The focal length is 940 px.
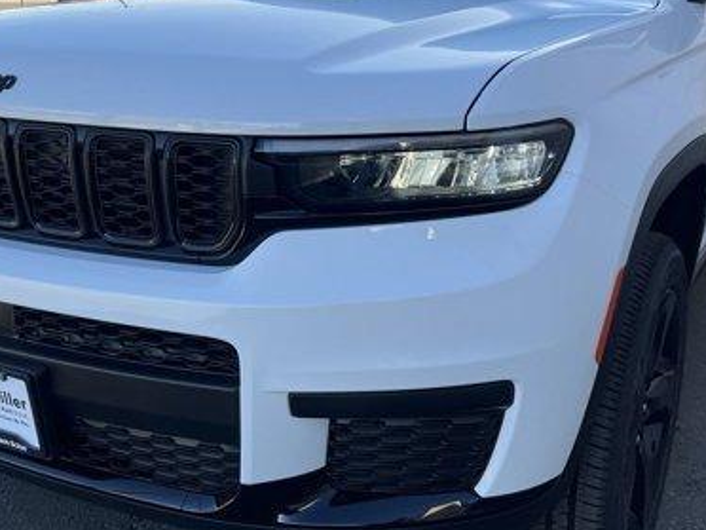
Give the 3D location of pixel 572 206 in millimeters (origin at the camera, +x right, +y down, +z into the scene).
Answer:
(364, -98, 1560)

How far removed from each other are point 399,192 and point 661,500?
1405 millimetres

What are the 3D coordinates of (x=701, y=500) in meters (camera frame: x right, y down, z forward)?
(0.97, 0.65, 2.64)

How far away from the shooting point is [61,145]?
1.69 meters

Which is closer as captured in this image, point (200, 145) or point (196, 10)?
point (200, 145)

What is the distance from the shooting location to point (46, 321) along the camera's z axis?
1717 millimetres

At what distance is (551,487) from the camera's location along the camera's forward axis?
1.67 m

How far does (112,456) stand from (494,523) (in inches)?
28.6

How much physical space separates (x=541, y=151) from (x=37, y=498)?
180 cm

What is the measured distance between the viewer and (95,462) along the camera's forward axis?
1828mm

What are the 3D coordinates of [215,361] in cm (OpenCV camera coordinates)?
(-23, 16, 158)

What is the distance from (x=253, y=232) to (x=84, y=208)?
1.12 ft

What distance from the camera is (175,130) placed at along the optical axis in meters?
1.55

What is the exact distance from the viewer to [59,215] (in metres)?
1.75

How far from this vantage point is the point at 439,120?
4.88ft

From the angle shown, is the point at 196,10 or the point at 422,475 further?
the point at 196,10

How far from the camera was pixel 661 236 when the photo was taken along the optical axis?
2152mm

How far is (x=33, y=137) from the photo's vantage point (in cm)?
173

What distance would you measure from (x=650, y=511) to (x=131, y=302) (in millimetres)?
1384

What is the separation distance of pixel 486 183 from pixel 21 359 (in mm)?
899
